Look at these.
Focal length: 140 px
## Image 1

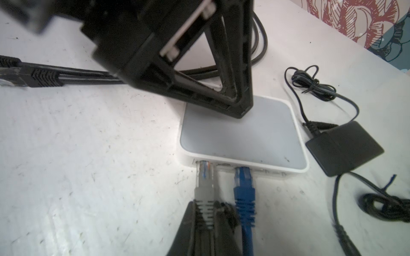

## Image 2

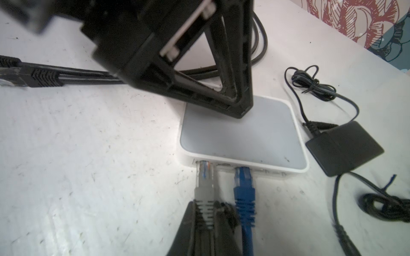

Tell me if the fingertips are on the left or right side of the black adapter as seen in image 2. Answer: left
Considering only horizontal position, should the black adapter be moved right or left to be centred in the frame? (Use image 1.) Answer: left
